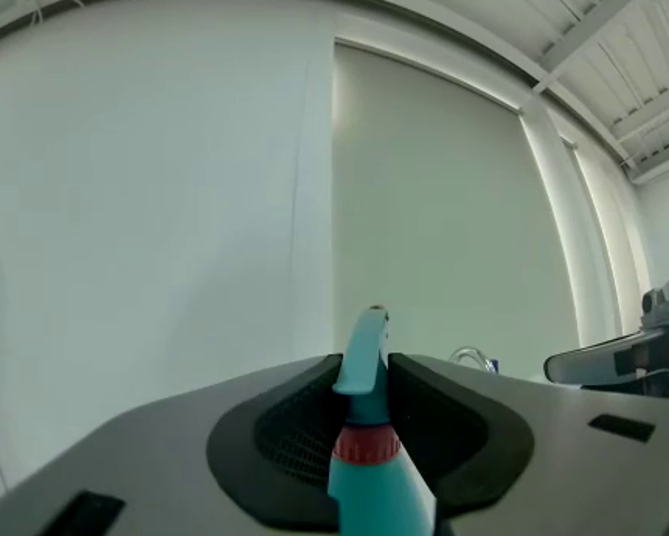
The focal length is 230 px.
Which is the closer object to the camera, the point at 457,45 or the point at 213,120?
the point at 213,120

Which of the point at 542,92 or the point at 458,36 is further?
the point at 542,92

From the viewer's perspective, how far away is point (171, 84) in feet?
1.865

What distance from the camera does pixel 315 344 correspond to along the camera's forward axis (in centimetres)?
53.9

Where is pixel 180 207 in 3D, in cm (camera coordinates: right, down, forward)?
(-38.6, -14.0, 52.8)

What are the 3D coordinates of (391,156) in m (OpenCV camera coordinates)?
(0.234, -0.467, 0.884)

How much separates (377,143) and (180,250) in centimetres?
81.1

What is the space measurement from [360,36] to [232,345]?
62.34 inches

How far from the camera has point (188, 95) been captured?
57.5cm

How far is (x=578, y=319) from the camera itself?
1.029m

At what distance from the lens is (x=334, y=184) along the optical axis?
800mm

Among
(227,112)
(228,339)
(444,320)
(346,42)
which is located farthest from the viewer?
(346,42)

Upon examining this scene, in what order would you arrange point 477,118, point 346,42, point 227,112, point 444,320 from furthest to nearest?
1. point 477,118
2. point 346,42
3. point 444,320
4. point 227,112

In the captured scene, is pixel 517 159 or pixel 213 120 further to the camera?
pixel 517 159

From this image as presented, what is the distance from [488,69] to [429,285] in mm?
1638

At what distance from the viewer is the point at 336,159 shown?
0.817 m

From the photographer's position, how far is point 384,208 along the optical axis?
0.831 m

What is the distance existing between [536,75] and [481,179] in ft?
4.483

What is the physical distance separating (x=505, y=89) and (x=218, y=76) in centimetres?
191.6

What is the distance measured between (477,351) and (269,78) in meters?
1.013

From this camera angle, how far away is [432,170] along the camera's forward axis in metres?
0.926

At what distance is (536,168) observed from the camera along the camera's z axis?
47.04 inches

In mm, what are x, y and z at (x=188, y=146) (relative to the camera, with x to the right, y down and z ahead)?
(-414, -320, 554)
